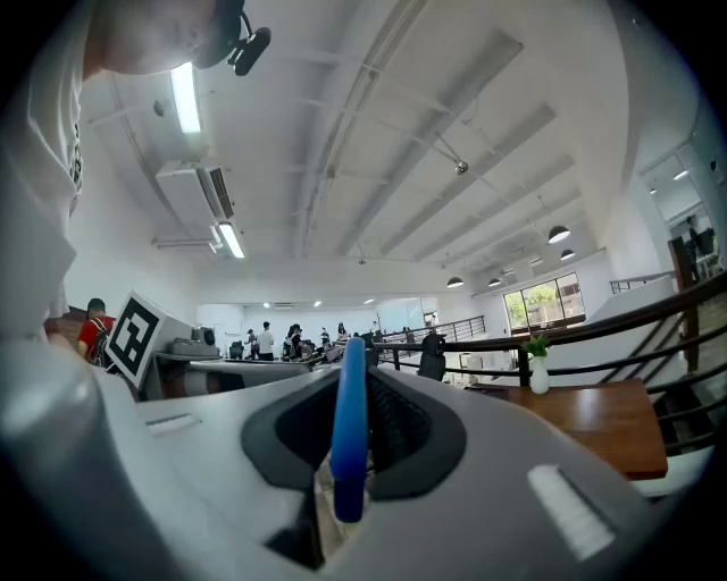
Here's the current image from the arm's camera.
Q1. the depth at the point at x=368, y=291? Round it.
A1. Close to 18 ft.

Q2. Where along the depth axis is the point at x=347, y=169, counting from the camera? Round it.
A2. The depth is 8 ft.

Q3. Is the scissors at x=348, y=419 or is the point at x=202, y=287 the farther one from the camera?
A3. The farther one is the point at x=202, y=287.

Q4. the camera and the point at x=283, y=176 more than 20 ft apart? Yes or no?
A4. no

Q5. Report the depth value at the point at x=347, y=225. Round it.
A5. The point at x=347, y=225 sits about 13 ft away.

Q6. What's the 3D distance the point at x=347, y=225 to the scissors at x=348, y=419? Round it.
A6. Just about 14 ft.

